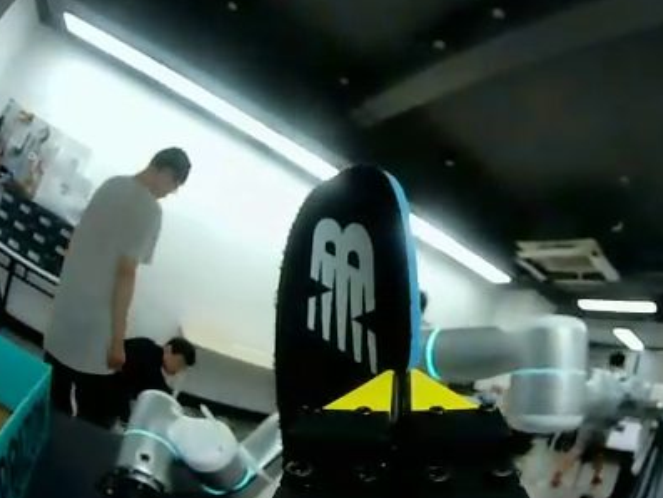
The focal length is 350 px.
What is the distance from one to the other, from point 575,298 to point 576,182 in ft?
7.944

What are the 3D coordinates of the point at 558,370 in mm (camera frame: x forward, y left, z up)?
(405, -314, -179)

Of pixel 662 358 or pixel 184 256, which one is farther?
pixel 662 358

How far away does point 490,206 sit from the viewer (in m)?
4.068

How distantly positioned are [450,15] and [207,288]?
2.826m

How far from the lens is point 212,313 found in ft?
9.536

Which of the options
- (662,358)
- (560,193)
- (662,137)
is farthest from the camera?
(662,358)

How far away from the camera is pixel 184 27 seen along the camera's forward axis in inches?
100.78

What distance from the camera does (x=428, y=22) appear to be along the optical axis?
2.083 m

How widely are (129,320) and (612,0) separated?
3.791 metres

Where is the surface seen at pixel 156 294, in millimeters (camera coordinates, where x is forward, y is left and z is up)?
(2672, 1478, -380)

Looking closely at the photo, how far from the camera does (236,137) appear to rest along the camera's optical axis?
10.389ft

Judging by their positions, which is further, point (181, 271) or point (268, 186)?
point (268, 186)

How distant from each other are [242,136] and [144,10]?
1.643 m

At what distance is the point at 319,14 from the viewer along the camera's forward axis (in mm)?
2395

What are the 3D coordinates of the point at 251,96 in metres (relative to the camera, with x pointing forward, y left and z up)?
(2.923, 0.771, 1.346)

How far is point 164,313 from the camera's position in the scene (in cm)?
269.6

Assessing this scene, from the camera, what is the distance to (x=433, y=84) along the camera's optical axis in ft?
7.526

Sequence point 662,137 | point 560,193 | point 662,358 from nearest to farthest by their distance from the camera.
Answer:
point 662,137, point 560,193, point 662,358

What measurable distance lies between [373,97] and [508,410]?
2810mm

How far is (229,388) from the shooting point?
2.998 m

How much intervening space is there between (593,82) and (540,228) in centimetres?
260.3
